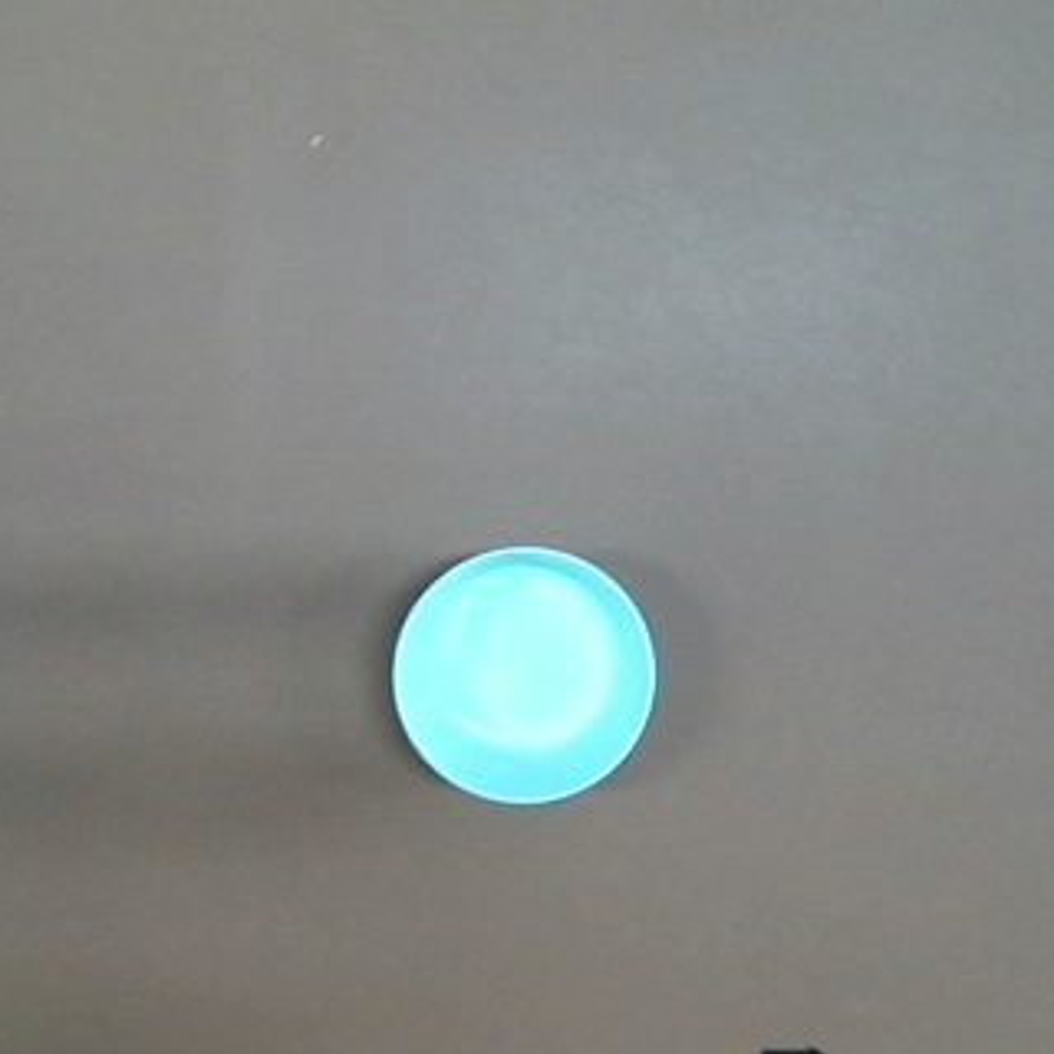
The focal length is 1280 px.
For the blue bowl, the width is 125 millimetres.
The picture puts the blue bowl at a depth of 624 millimetres.
